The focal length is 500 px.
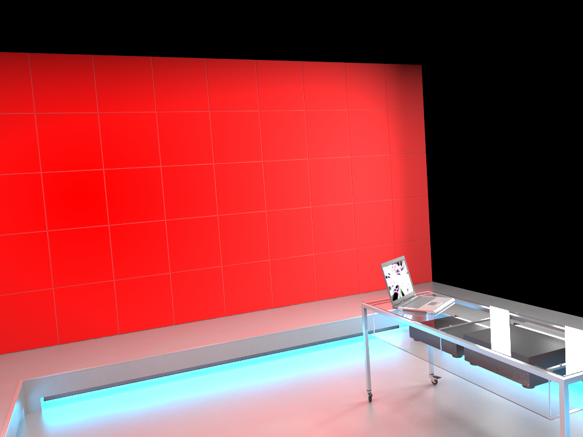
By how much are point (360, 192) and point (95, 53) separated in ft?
9.63

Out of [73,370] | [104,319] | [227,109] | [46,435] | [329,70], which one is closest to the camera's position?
[46,435]

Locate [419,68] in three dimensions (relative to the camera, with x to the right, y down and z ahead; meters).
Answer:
(1.45, -1.70, 5.73)

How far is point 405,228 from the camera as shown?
574cm

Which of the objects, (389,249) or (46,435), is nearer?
(46,435)

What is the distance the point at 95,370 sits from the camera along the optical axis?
12.4 feet

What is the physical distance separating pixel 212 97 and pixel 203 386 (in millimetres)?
2630

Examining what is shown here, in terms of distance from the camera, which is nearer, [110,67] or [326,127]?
[110,67]

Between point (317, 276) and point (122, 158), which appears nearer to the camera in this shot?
point (122, 158)

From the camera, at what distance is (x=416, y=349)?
3.01m

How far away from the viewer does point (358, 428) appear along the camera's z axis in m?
3.07

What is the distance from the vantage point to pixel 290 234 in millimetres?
5196

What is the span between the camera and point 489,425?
299cm

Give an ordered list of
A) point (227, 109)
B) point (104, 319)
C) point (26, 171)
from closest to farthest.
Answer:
point (26, 171)
point (104, 319)
point (227, 109)

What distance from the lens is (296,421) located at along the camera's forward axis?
3220 millimetres

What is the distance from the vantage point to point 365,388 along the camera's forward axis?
11.9 feet

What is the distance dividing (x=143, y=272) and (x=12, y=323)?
1.13m

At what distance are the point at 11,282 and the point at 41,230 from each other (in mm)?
490

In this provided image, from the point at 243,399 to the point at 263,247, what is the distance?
5.88 ft

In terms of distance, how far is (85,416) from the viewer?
3.51m

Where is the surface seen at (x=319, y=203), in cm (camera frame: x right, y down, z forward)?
(29, -16, 531)

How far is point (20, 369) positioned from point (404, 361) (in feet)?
9.82

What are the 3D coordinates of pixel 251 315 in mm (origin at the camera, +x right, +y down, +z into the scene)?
(-387, 949, 4938)
